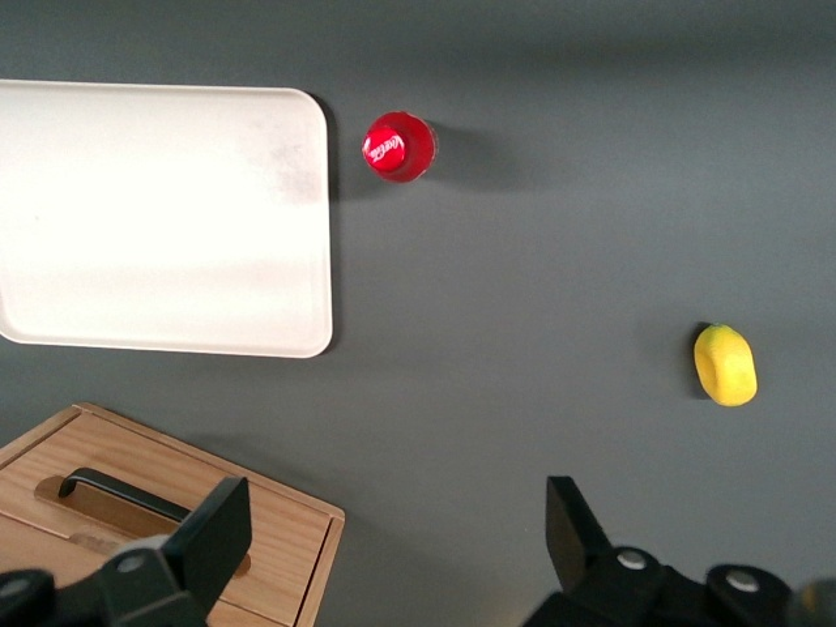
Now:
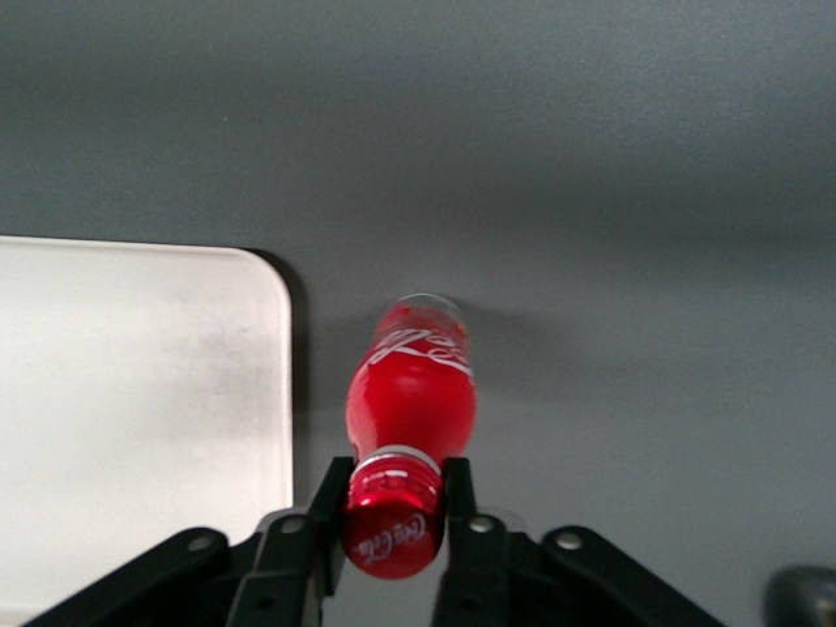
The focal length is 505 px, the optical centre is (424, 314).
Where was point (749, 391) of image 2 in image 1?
[626, 183]
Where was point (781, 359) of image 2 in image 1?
[647, 160]
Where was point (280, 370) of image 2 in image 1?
[320, 172]
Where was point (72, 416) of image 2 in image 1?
[191, 208]
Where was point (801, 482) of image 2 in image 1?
[665, 249]
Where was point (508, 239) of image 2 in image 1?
[463, 80]
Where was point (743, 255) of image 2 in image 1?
[617, 87]
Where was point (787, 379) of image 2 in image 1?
[651, 174]
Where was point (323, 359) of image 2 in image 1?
[347, 165]
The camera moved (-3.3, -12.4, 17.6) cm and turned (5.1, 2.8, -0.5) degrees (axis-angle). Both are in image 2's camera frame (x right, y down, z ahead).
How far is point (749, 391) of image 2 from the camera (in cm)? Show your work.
Same point in image 1: (626, 183)
Lens distortion: small
Without the rotation = (626, 183) rotated by (-5.1, -2.8, 0.5) degrees = (595, 233)
Parallax in y = 233 - 391 = -158 px
Pixels from centre = 233 - 314 = -81 px
Depth = (focal length * move down - pixels from centre * move ahead) / parallax = (505 * (-12.4) - (-81) * 17.6) / (-158) = (-6262 - (-1425.6)) / (-158) = -4836.4 / (-158) = 30.6 cm
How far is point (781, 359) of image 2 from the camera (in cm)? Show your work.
Same point in image 1: (647, 160)
Lens distortion: small
Without the rotation = (647, 160) rotated by (-5.1, -2.8, 0.5) degrees = (615, 212)
Parallax in x = 615 - 781 = -166 px
Pixels from centre = 615 - 424 = 191 px
Depth = (focal length * move right - pixels from centre * move ahead) / parallax = (505 * (-3.3) - 191 * 17.6) / (-166) = (-1666.5 - 3361.6) / (-166) = -5028.1 / (-166) = 30.3 cm
